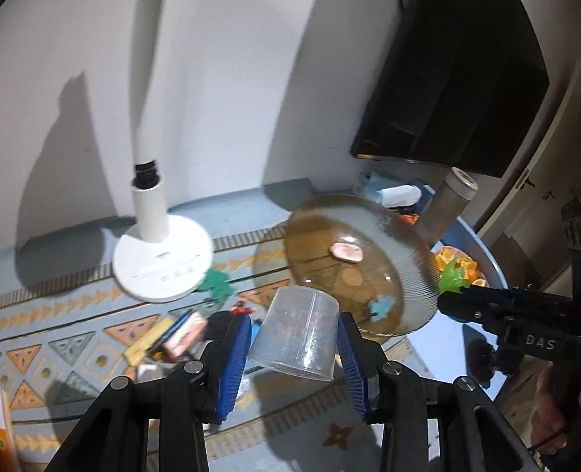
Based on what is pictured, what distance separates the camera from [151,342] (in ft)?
0.84

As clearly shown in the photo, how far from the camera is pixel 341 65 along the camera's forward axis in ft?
1.16

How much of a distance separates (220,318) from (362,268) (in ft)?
0.87

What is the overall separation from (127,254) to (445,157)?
66.5 centimetres

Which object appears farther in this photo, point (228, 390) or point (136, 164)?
point (136, 164)

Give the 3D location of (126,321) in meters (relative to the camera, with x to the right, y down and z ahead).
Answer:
(-0.219, 0.109, 0.275)

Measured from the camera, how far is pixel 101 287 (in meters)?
0.29

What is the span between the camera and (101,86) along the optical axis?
216 millimetres

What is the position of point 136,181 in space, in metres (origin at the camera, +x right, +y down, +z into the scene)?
(-0.197, -0.073, 0.281)

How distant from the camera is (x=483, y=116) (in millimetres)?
447

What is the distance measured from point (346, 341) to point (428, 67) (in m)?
0.41

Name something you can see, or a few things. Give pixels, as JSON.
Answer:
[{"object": "patterned mat", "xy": [66, 342]}, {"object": "clear plastic cup", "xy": [296, 336]}]

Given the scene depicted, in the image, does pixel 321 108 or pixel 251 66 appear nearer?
pixel 251 66

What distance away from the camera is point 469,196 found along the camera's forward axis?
1.296ft

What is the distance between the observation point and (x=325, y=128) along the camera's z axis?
447 mm

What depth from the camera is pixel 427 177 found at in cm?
72.7

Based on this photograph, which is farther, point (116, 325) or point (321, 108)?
point (321, 108)

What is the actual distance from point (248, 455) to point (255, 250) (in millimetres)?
303
